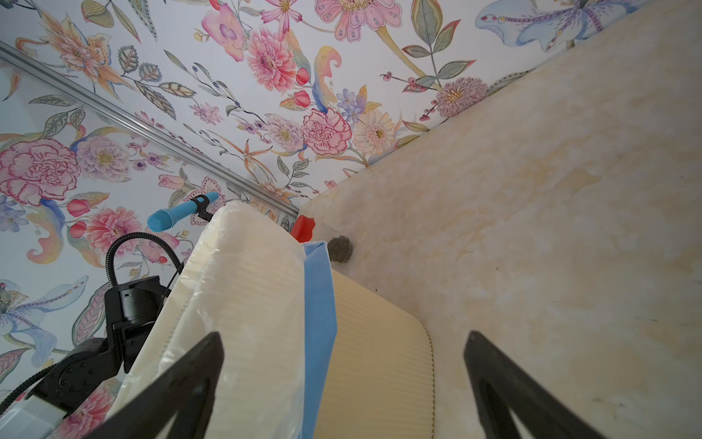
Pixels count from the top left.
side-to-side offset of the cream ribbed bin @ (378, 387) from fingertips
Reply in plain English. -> That's 0.035 metres right.
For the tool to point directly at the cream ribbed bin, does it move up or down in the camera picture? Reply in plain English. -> Camera frame says down.
